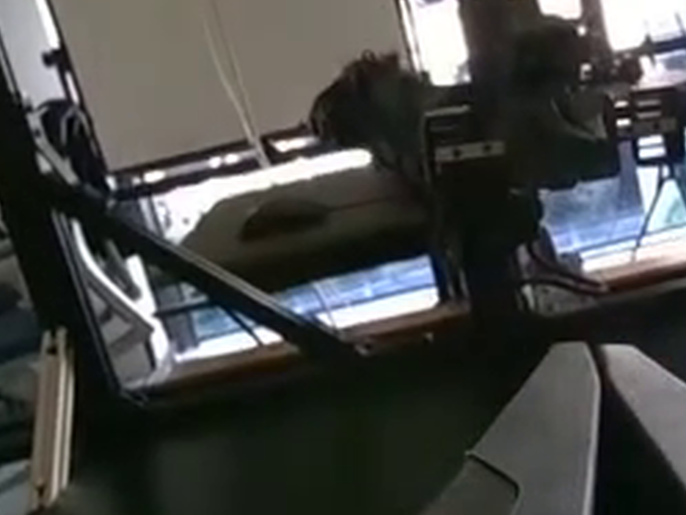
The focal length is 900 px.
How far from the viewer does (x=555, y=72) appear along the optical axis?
59.1 cm

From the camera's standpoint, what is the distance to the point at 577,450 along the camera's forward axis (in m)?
0.074

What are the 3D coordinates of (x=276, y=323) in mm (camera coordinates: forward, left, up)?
(795, 52, -56)

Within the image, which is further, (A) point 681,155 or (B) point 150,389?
(B) point 150,389

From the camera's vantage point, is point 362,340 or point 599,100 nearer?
point 599,100

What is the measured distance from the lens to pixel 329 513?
58.3cm

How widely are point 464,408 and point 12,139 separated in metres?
0.423

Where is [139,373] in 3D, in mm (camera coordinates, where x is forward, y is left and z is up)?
(894, 183, -107)

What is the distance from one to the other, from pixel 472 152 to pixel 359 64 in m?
0.340

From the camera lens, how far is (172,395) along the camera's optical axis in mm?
856

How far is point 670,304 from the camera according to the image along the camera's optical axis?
0.745 metres

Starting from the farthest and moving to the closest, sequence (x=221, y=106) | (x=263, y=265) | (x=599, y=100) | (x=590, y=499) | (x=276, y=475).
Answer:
(x=221, y=106), (x=263, y=265), (x=276, y=475), (x=599, y=100), (x=590, y=499)

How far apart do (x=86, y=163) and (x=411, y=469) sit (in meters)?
2.406

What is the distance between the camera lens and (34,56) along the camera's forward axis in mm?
3581

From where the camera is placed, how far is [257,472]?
0.678 meters

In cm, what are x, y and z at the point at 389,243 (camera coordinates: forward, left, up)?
(116.0, -6.4, 1.8)

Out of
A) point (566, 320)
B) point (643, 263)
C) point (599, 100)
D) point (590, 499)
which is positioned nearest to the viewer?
point (590, 499)

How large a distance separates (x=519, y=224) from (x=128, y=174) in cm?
292.7

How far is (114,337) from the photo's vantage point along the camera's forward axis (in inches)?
33.50

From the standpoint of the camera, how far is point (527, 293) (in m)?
0.786

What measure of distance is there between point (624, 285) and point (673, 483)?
761 mm

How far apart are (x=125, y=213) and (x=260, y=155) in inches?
104.80

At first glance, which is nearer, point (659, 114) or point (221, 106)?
point (659, 114)
